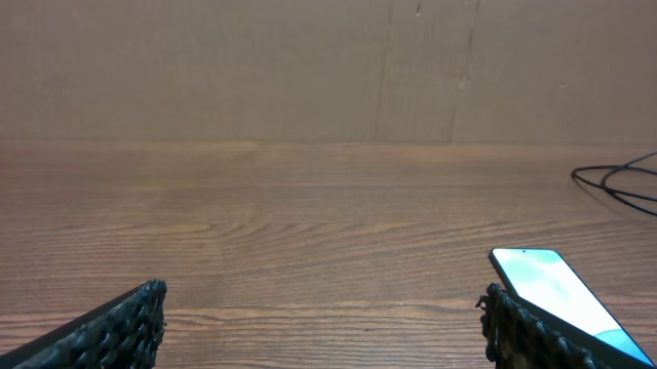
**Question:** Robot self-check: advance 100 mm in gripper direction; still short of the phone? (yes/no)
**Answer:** Yes.

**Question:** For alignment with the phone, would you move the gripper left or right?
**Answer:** Right.

